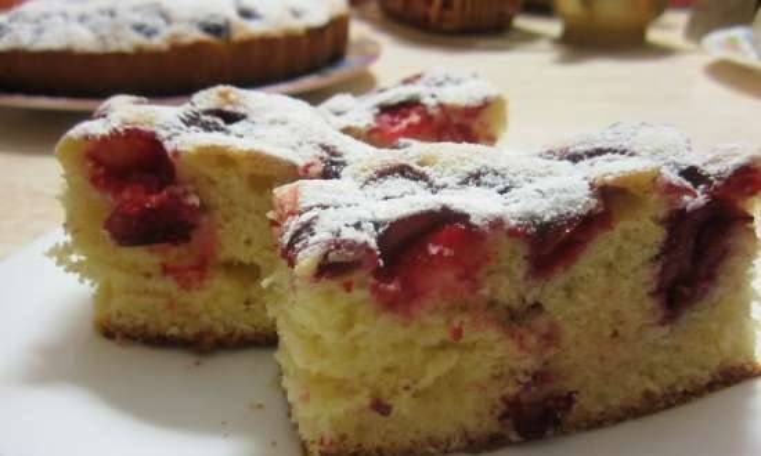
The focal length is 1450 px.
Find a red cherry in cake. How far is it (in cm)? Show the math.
Position in the image: (695, 253)
Edges: (663, 318), (722, 202)
Size in the image = √((722 − 663)² + (318 − 202)²) = 130 px
Physical size ≈ 2.5 cm
Depth = focal length × physical size / size in the image = 1450 × 2.5 / 130 = 27.9 cm
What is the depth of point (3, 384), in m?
0.279
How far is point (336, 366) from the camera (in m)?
0.265
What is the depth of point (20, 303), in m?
0.307
